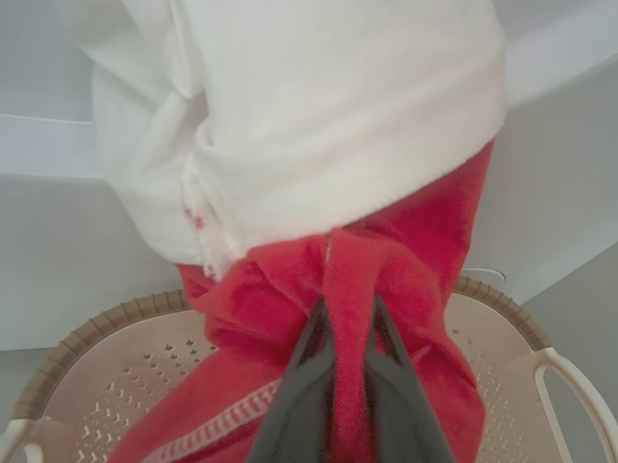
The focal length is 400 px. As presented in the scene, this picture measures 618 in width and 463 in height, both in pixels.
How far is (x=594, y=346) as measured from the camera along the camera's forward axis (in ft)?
1.231

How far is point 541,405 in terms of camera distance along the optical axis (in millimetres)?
217

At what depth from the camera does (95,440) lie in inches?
8.82

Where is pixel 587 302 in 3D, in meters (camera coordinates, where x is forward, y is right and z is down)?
(0.401, 0.310, 0.079)

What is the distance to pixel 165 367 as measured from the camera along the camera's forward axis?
0.220m

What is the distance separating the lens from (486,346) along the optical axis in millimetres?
246

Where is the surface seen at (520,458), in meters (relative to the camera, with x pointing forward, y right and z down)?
(0.226, 0.132, 0.143)

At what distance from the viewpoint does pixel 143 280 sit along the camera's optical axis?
225 mm

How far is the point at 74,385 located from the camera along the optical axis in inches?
8.44

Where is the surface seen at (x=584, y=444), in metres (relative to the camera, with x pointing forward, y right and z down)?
(0.321, 0.250, 0.195)

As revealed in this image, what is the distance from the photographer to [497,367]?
242mm

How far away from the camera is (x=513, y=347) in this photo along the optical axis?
0.230 metres
